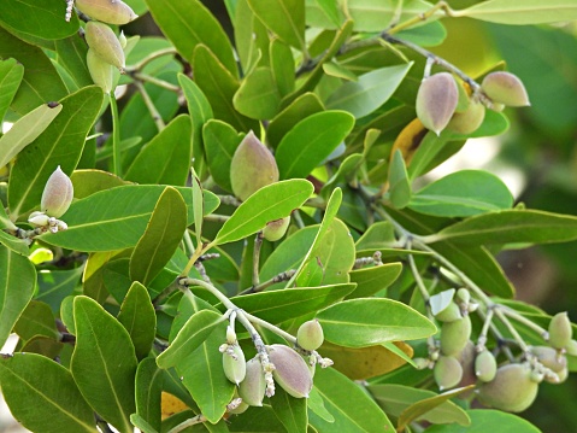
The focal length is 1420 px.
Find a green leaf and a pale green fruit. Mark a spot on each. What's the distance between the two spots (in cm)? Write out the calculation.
Green leaf: at (116, 218), depth ≈ 50.6 cm
Pale green fruit: at (252, 167), depth ≈ 55.3 cm
Difference in the image plane ≈ 5.2 cm
Depth difference = 55.3 − 50.6 = 4.7 cm
Distance = √(difference in the image plane² + depth difference²) = √(5.2² + 4.7²) = 7.0 cm
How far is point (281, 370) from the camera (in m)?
0.467
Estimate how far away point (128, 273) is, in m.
0.515
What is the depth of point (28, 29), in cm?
50.5
